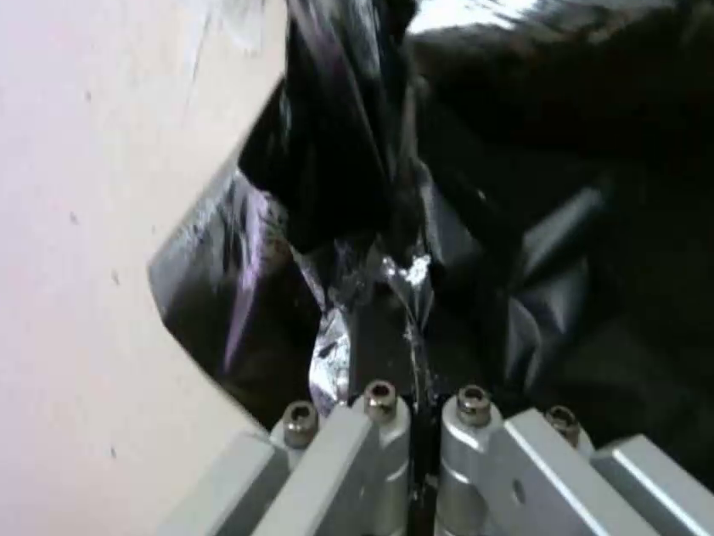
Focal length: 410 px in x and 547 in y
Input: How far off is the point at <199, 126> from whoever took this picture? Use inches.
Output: Approximately 8.5 in
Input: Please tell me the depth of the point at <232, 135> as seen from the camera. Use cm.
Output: Approximately 20.6 cm
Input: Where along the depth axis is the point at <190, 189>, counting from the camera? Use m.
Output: Approximately 0.223 m
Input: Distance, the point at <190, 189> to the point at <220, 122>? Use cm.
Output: Approximately 3.4 cm
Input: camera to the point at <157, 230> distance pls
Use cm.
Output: Approximately 24.0 cm
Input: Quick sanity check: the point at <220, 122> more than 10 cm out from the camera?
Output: Yes
